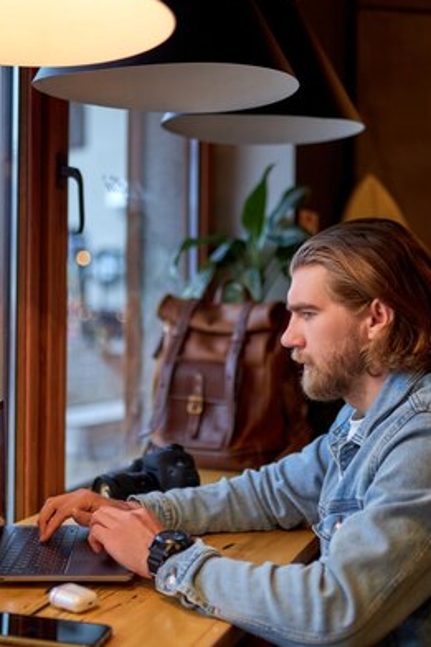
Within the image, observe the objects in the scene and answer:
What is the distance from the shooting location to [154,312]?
3072 mm

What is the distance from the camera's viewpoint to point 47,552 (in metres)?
1.58

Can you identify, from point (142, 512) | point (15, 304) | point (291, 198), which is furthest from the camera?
point (291, 198)

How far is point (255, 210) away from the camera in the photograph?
281 centimetres

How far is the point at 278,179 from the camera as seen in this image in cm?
325

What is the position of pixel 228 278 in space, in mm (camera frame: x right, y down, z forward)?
(42, -146, 2881)

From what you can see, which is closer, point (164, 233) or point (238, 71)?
point (238, 71)

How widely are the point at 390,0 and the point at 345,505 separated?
9.42ft

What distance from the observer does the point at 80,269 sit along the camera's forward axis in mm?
2516

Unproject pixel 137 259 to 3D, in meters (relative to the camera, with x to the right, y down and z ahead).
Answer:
(-0.26, -0.21, 2.97)

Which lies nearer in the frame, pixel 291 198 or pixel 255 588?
pixel 255 588

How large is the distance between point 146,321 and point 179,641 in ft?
6.17

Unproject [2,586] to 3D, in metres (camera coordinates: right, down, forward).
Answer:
(-0.35, 0.43, 1.45)

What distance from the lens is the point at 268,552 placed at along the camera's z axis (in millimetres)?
1697

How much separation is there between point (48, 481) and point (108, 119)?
1139 mm

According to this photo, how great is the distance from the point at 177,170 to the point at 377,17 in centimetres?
127

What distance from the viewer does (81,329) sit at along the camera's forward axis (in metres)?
2.57

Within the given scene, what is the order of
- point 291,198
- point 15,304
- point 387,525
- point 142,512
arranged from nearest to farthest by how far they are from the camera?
point 387,525, point 142,512, point 15,304, point 291,198

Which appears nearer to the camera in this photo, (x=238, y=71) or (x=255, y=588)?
(x=255, y=588)

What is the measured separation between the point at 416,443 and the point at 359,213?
2.31 meters

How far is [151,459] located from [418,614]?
33.4 inches

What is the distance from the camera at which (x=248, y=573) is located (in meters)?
1.30

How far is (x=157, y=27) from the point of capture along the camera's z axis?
4.09ft
